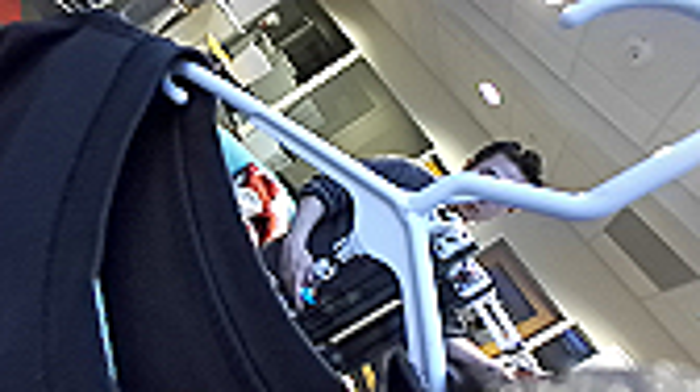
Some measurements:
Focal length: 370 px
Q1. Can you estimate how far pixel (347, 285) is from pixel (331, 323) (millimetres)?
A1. About 115 millimeters.

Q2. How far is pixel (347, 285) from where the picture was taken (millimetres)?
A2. 936 millimeters or so.

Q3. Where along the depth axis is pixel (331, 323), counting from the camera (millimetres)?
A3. 964 millimeters from the camera.

